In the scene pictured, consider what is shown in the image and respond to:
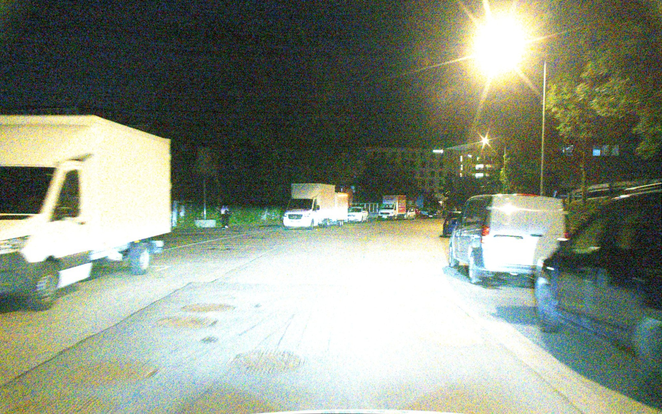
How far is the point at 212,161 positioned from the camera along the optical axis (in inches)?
1497

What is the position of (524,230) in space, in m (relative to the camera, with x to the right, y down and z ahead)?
(3.86, 0.52, 11.37)

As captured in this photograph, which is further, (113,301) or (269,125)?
(269,125)

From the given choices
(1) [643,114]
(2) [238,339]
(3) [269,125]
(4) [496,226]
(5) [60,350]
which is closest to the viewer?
(5) [60,350]

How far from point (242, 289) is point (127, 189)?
2976mm

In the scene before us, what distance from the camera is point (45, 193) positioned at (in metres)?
9.65

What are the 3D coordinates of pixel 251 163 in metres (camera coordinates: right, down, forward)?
(-7.00, -3.20, 46.11)

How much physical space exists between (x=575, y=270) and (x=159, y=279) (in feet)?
29.3

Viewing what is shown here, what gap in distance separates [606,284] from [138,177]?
9.18m

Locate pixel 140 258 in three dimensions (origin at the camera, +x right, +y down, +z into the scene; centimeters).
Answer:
(-427, 114, 1213)

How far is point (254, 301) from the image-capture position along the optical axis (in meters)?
9.60

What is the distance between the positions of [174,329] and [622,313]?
5217mm

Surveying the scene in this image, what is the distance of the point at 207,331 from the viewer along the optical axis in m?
7.08

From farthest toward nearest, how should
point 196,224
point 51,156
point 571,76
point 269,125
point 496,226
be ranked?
point 269,125 → point 196,224 → point 571,76 → point 496,226 → point 51,156

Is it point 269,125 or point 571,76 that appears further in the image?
point 269,125

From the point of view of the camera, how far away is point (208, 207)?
3894cm

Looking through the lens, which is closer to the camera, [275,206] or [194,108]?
[194,108]

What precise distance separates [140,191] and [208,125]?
2618 cm

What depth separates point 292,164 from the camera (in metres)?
47.0

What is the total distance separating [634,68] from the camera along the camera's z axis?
560 inches

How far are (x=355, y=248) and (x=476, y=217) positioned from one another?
10.1m

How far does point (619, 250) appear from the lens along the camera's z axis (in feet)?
19.3

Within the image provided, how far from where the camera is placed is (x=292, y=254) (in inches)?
753
